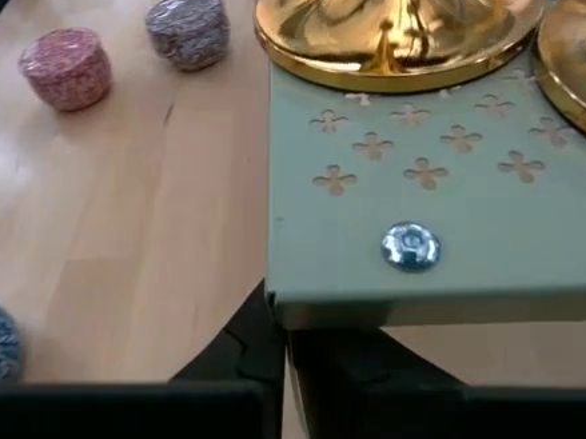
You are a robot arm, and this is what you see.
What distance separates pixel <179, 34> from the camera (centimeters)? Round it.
Estimated at 30 centimeters.
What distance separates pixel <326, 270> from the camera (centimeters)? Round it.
Estimated at 7 centimeters.
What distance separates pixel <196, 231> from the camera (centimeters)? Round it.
Estimated at 23 centimeters.
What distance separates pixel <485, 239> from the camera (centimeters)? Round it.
Estimated at 8 centimeters.
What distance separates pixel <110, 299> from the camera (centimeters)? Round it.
Estimated at 21 centimeters.
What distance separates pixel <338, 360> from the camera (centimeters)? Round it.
Estimated at 7 centimeters.
